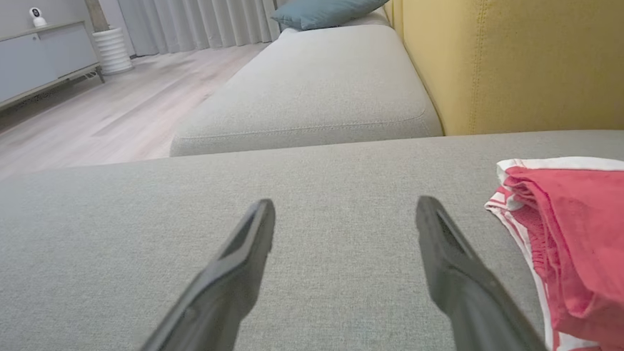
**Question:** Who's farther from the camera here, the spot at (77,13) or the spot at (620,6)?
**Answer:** The farther one is the spot at (77,13).

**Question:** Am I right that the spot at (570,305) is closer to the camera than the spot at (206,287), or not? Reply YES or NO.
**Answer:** NO.

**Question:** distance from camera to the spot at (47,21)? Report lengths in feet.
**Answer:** Around 9.6 ft.

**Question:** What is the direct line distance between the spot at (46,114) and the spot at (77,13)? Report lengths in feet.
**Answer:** 4.5 ft

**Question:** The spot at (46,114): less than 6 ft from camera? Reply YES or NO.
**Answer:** NO.

